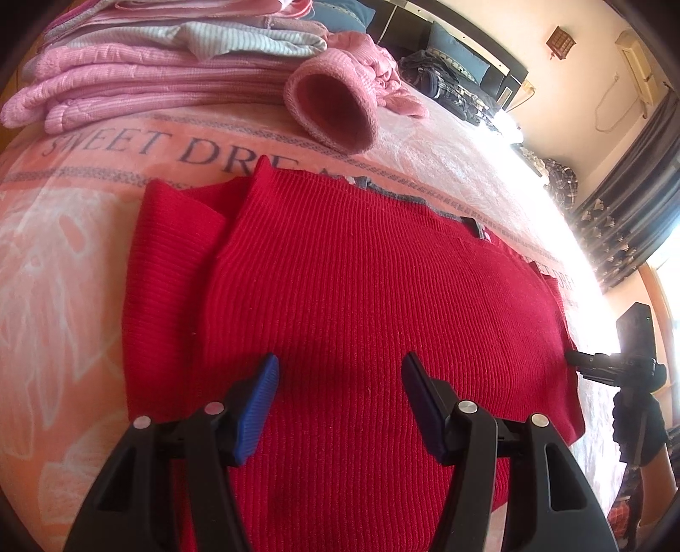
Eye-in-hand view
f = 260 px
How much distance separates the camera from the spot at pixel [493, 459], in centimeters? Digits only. 5.1
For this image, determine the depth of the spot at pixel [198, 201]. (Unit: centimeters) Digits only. 13.6
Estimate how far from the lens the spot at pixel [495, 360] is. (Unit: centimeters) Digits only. 16.2
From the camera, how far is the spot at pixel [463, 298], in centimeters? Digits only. 18.7
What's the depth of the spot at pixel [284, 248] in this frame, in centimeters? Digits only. 15.1
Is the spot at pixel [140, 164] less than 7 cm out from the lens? No.
